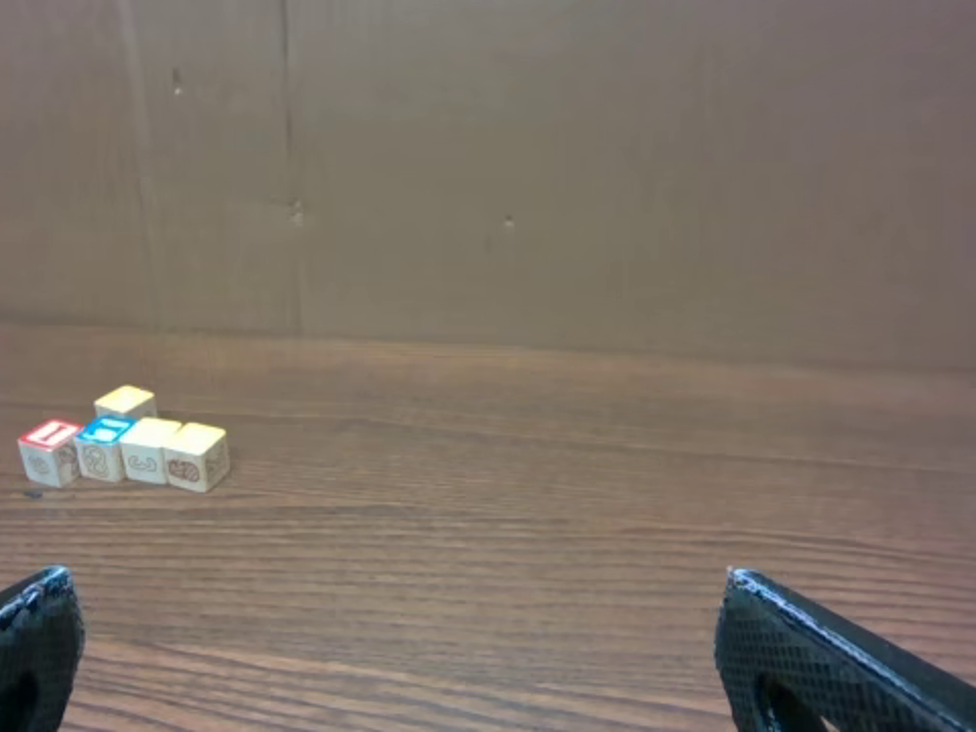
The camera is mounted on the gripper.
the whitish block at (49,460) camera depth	416 mm
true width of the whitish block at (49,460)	34 mm
